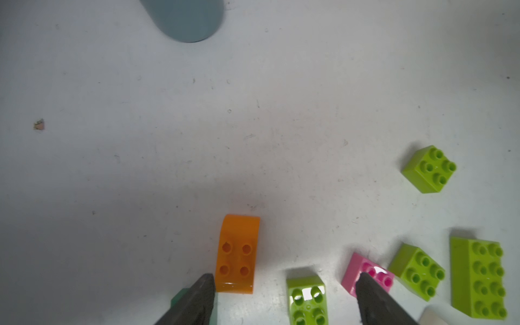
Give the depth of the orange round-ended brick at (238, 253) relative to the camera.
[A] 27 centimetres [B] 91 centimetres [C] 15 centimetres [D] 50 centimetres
C

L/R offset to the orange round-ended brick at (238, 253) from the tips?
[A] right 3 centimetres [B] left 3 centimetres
B

